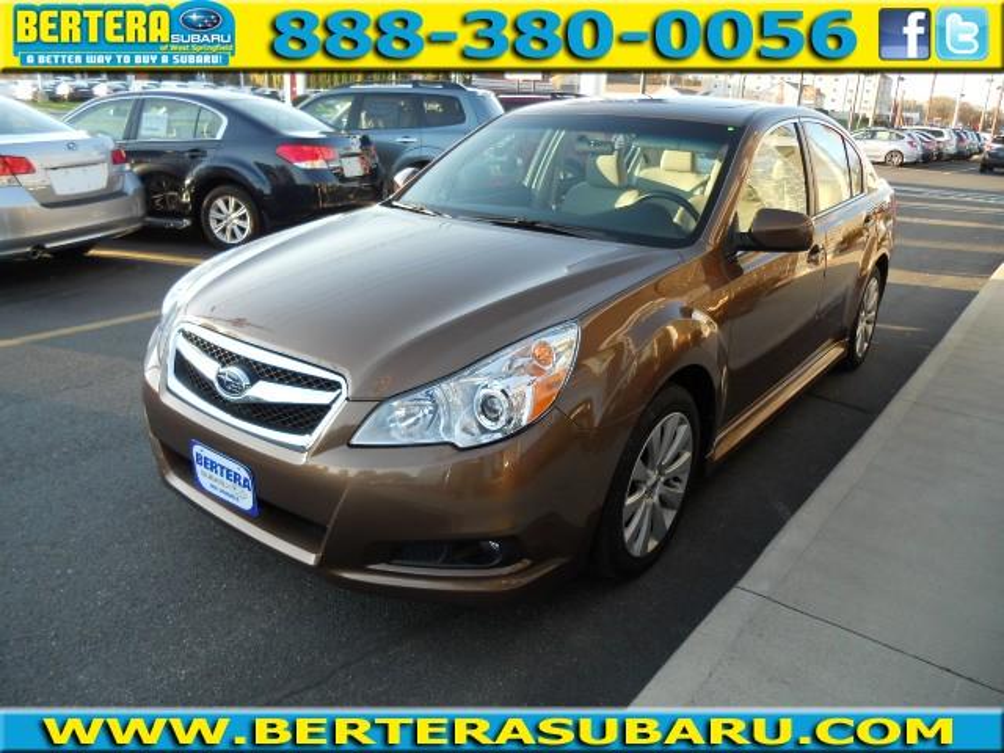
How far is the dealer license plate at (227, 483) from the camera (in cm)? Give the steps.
Opposite edges: (193, 442), (255, 514)
Real size ≈ 26.9 cm
Apparent size = √((255 − 193)² + (514 − 442)²) = 95 px
Focal length ≈ 780 px
Distance from the camera = focal length × real size / apparent size = 780 × 26.9 / 95 = 220.9 cm
